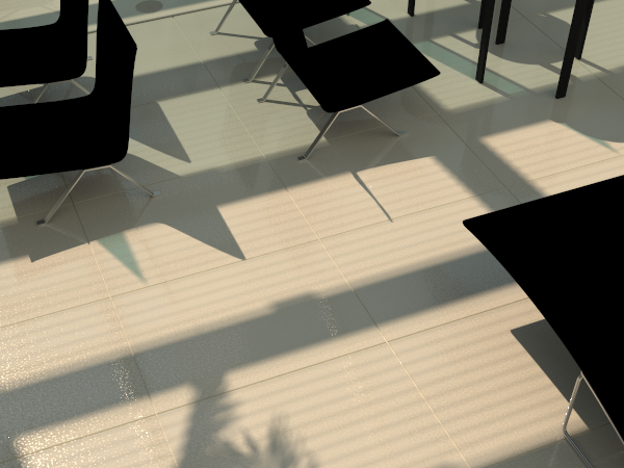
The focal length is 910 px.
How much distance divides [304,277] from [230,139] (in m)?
1.30

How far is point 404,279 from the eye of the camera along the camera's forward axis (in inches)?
182

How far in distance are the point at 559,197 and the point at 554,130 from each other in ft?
4.42

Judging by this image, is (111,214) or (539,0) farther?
(539,0)

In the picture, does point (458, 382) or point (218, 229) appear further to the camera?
point (218, 229)

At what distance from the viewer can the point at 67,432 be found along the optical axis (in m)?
3.86

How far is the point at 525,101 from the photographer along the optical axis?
19.3ft

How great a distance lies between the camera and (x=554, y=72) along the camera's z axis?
20.2 ft

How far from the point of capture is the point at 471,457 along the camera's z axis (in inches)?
147

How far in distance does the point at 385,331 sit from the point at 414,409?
50 cm

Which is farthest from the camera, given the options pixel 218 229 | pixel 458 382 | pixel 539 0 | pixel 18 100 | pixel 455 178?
pixel 539 0

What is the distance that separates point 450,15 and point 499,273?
2.71m

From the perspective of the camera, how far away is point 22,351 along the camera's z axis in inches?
167

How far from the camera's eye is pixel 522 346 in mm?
4241

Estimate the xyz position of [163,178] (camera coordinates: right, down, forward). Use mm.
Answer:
(-846, -308, 5287)

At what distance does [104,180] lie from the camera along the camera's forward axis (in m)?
5.27

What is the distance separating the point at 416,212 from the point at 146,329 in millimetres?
1633

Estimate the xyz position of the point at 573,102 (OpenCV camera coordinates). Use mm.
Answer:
(1624, -798, 5864)

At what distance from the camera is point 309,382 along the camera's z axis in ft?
13.4

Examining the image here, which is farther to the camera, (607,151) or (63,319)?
(607,151)

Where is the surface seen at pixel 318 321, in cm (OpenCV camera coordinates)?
(3, 42, 438)

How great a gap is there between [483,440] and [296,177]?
206cm

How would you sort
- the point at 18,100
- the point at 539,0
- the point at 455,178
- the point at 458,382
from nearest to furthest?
1. the point at 458,382
2. the point at 455,178
3. the point at 18,100
4. the point at 539,0
